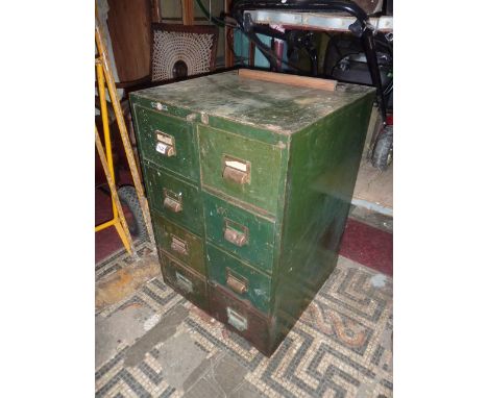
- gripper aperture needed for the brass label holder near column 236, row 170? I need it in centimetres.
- Roughly 7.3 cm.
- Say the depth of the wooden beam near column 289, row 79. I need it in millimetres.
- Roughly 1343 mm.
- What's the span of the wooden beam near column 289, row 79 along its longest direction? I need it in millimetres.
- Roughly 346 mm.
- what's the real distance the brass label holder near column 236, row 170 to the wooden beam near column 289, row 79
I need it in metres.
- Roughly 0.488 m.
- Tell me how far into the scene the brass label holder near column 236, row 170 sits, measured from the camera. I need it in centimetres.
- Roughly 106.1 cm.
